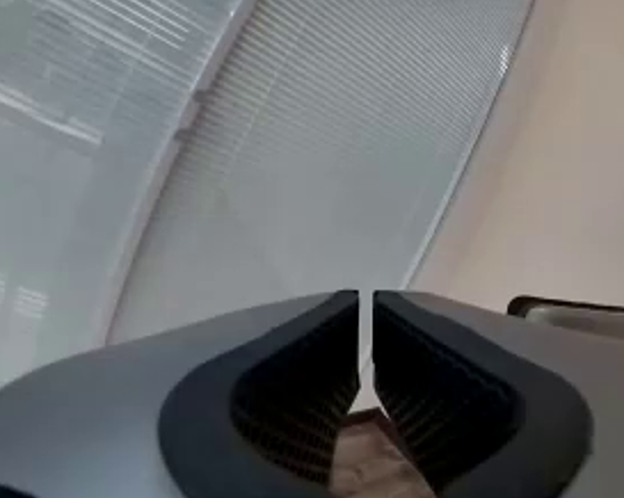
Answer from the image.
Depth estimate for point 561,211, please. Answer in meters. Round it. 1.3
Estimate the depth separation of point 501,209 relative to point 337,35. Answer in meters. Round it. 0.6
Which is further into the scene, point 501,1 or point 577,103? point 577,103
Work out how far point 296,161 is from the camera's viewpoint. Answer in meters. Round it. 1.0
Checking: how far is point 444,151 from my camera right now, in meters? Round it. 1.3
